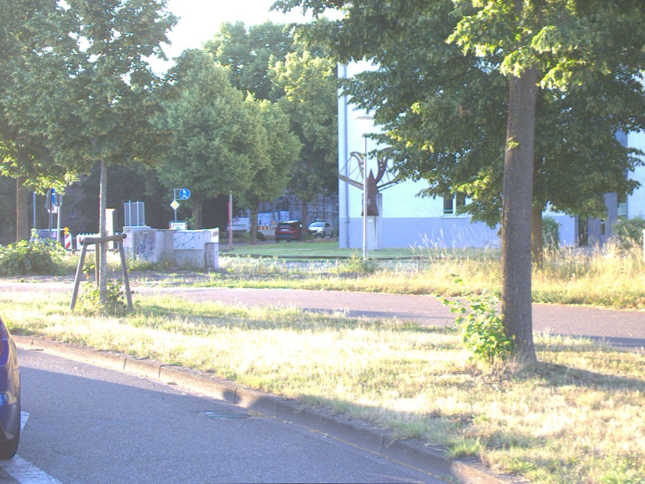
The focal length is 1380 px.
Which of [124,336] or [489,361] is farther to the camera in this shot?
[124,336]

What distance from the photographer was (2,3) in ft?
89.0

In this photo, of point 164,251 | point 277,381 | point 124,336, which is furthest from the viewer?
point 164,251

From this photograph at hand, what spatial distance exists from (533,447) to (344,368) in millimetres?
4416

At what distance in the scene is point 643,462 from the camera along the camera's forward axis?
7.84 meters

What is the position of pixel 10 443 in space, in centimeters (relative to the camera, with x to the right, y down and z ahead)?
(-189, 121, 834)

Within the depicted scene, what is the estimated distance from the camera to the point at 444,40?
24469 millimetres

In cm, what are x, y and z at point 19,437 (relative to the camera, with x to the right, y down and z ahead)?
(-183, 117, 836)

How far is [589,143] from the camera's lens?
972 inches

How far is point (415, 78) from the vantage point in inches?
1005

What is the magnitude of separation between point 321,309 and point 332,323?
236 centimetres

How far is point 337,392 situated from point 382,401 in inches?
20.0

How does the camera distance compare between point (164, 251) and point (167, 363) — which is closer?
point (167, 363)

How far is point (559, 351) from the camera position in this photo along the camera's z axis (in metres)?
14.3

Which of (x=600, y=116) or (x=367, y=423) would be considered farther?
(x=600, y=116)

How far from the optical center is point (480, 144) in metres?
26.6

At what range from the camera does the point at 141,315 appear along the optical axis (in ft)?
62.4

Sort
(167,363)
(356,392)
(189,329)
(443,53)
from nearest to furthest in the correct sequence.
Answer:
(356,392), (167,363), (189,329), (443,53)

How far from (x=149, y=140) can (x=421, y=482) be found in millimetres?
13667

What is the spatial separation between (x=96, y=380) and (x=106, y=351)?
269 cm

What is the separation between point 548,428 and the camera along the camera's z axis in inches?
350

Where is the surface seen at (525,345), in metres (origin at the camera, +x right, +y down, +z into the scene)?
(1.82, 0.92, 12.45)

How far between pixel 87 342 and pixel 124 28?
6150 millimetres
